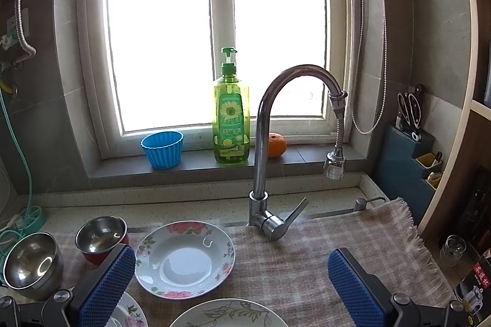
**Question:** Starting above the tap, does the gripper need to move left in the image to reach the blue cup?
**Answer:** Yes.

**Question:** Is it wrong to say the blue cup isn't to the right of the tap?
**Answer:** No.

